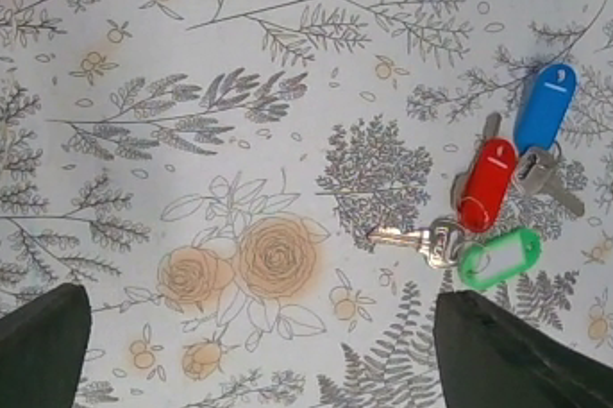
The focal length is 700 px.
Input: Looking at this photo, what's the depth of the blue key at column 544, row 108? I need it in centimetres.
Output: 34.7 cm
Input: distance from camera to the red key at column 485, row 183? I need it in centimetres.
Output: 34.5 cm
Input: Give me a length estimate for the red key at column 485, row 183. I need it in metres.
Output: 0.050 m
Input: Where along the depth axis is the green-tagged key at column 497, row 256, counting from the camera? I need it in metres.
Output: 0.355 m
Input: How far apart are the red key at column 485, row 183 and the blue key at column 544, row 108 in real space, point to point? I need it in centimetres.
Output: 4.9 cm
